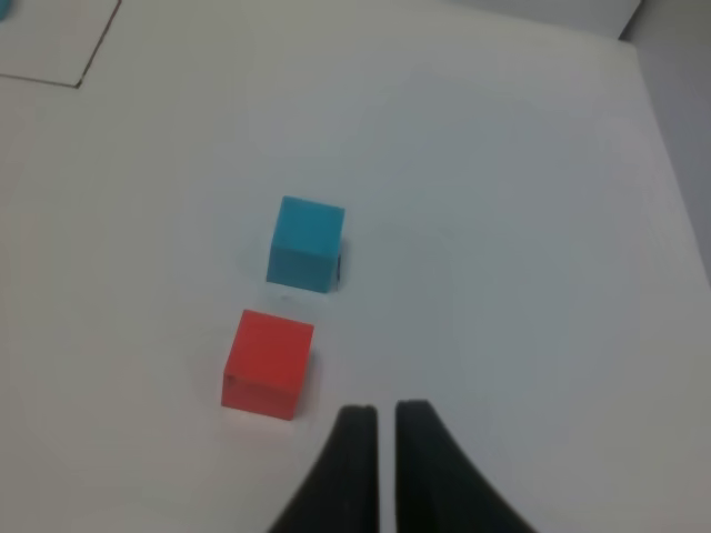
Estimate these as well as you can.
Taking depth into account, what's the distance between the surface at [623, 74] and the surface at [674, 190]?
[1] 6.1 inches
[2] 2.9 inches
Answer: [1]
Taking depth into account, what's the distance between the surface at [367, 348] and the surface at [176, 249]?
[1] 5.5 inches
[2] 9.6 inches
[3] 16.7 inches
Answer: [1]
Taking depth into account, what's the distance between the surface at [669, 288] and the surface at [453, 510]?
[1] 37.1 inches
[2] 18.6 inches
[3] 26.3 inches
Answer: [2]
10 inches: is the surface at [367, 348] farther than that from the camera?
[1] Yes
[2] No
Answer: [1]
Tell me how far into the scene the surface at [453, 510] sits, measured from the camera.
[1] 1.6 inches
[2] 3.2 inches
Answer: [2]
